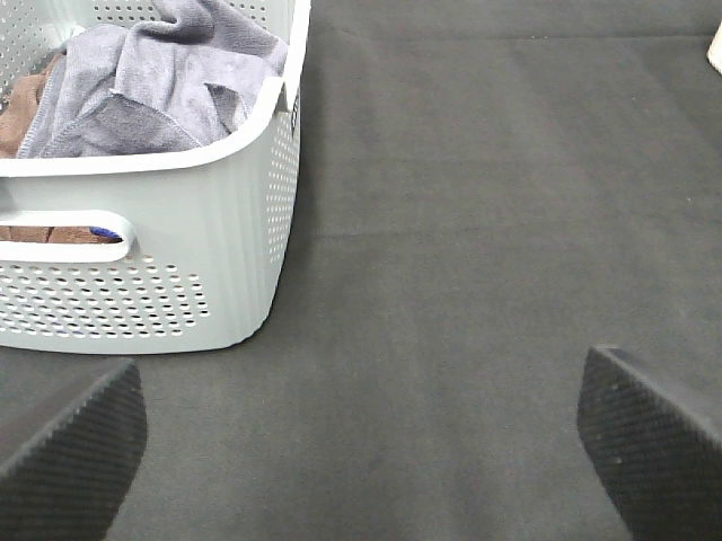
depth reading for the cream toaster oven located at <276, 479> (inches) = can't see any cream toaster oven
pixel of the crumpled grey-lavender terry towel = <158, 80>
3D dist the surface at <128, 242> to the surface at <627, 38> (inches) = 26.6
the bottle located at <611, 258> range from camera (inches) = not in the image
